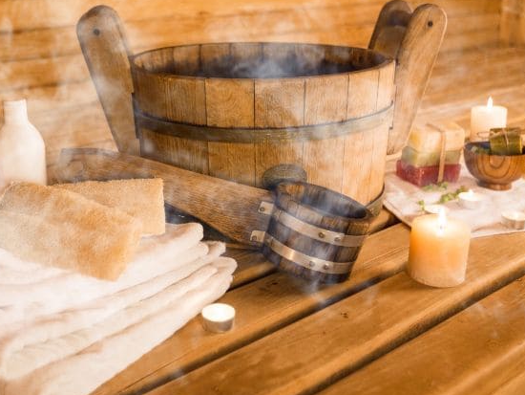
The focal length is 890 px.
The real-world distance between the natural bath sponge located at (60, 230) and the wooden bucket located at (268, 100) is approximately 32.5 centimeters.
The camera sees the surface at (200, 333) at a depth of 99.6 centimeters.
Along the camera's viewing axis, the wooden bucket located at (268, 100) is 113.0 centimeters out.
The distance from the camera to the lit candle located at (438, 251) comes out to 108.6 centimeters.
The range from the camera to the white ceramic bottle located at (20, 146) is 108.6 centimeters.
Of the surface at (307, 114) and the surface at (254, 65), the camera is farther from the surface at (254, 65).
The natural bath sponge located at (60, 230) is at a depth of 96.2 centimeters.
